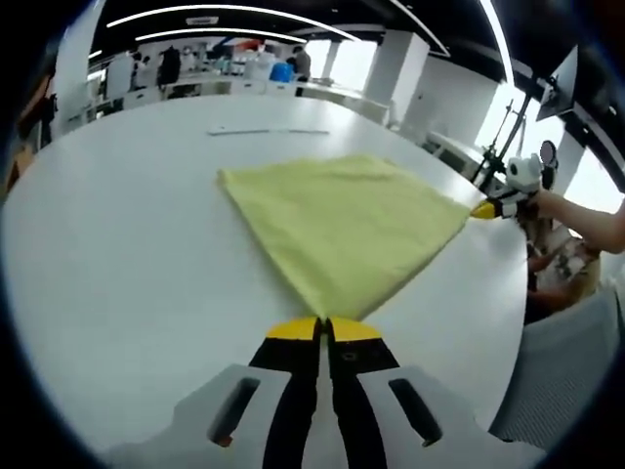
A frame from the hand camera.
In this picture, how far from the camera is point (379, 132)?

Measured from the camera, point (379, 132) is 68.9 cm away.

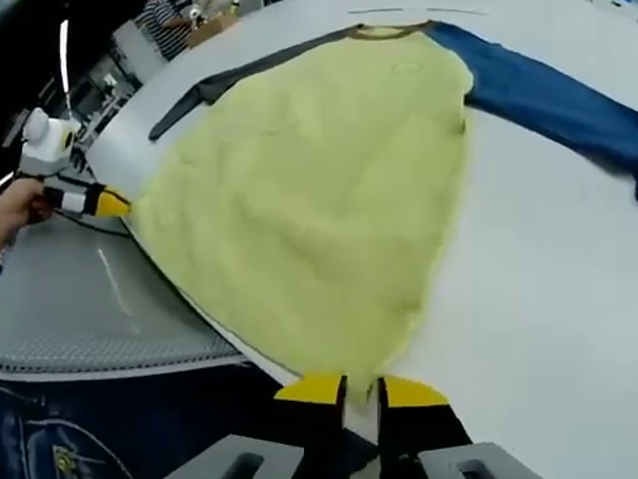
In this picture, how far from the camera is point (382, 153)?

Measured from the camera, point (382, 153) is 17.5 cm away.

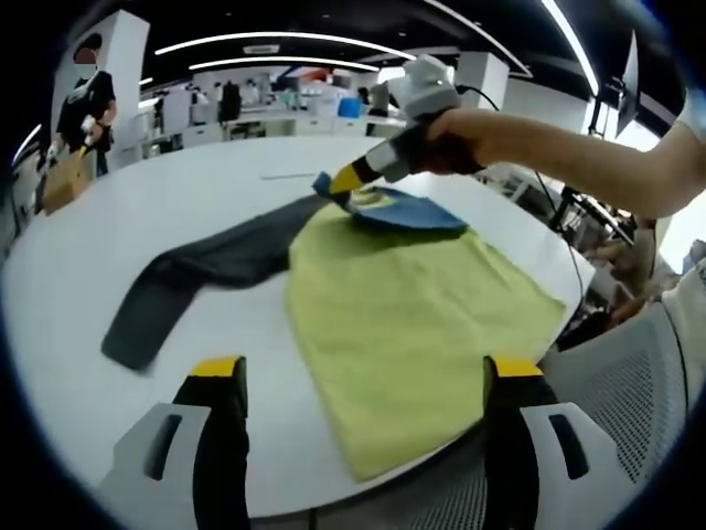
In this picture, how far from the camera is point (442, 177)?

Measured from the camera, point (442, 177) is 70.9 cm away.

